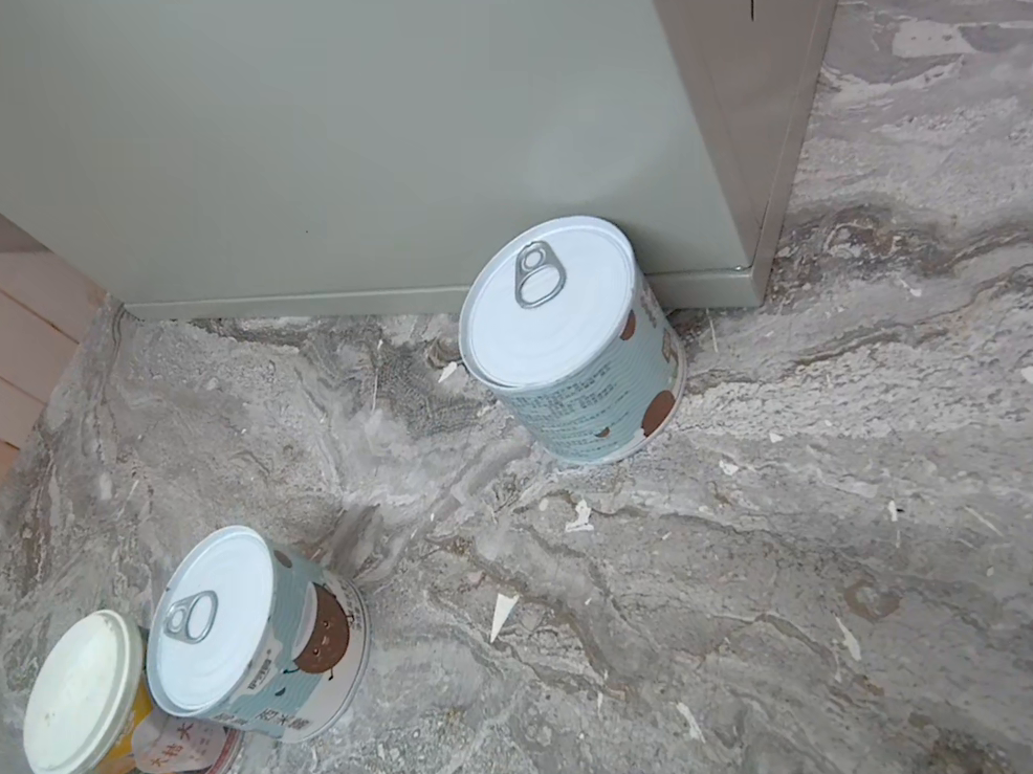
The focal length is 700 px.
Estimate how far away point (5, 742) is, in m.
0.443
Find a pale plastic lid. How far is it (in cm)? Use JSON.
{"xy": [197, 669], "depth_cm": 28.4}
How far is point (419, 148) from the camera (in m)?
0.285
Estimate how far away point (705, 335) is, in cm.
29.8
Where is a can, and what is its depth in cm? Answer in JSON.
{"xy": [568, 337], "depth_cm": 25.8}
